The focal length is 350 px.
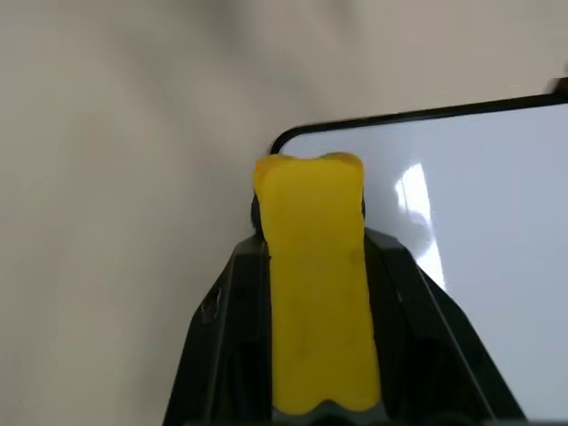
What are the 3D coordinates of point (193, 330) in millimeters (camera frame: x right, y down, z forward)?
(-16, 22, 65)

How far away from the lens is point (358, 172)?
92mm

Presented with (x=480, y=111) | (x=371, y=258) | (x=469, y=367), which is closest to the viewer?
(x=469, y=367)

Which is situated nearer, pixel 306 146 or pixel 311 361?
pixel 311 361

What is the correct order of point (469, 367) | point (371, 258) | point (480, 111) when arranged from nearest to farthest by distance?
point (469, 367)
point (371, 258)
point (480, 111)

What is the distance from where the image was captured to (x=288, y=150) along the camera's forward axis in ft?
0.400

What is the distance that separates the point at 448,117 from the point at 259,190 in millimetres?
70

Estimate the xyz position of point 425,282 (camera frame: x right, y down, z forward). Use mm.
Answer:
(29, 14, 69)

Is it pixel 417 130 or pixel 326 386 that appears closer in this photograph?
pixel 326 386

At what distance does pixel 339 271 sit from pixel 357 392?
1.02 inches

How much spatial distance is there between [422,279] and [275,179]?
1.64 inches

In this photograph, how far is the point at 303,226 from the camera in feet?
0.278

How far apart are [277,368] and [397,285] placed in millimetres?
31

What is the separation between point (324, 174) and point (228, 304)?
0.137 feet

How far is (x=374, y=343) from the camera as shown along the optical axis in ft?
0.250

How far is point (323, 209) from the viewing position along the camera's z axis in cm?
8.6

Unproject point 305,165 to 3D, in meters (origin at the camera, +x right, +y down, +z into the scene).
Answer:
(0.007, -0.012, 0.091)

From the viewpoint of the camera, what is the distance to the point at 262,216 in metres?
0.088

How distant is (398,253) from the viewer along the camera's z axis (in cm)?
7.6

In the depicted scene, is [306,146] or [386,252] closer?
[386,252]

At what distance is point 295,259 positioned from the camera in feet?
0.269

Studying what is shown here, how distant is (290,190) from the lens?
8.8 cm

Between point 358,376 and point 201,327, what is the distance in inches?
1.43
